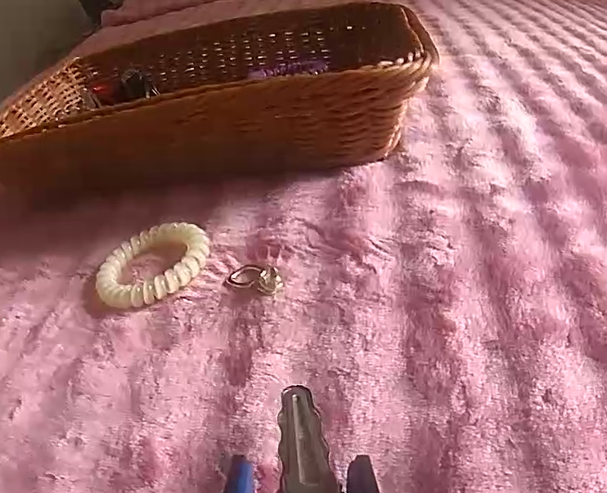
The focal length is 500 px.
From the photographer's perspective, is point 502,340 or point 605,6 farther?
point 605,6

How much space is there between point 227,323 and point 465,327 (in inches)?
3.54

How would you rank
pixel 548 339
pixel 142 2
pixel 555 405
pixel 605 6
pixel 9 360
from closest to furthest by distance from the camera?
1. pixel 555 405
2. pixel 548 339
3. pixel 9 360
4. pixel 605 6
5. pixel 142 2

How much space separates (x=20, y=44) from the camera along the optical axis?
1490 mm

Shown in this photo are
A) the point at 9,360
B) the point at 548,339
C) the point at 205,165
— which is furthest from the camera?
the point at 205,165

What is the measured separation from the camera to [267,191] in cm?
26.4

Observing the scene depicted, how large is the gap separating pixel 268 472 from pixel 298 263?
96 mm

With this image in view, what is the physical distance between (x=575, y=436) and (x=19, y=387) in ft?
0.691

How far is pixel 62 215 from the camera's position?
29.0cm

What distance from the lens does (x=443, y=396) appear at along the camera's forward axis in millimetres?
151

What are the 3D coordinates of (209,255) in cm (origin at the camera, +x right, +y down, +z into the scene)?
(-4.2, 0.3, 22.6)

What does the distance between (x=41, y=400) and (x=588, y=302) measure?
0.717ft

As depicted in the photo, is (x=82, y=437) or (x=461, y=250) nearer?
(x=82, y=437)

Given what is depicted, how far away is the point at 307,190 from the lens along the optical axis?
25.9 cm

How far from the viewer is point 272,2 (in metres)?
0.757

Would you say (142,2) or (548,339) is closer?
(548,339)

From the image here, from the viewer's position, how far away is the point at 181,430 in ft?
0.511

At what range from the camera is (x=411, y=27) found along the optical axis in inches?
10.99

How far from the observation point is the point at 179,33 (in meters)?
0.379

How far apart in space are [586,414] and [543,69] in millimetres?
340

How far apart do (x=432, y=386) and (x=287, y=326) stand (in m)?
0.059

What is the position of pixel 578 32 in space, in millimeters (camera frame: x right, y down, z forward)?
(315, -270, 497)

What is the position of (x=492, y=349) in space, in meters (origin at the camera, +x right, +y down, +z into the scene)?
(0.065, 0.034, 0.164)
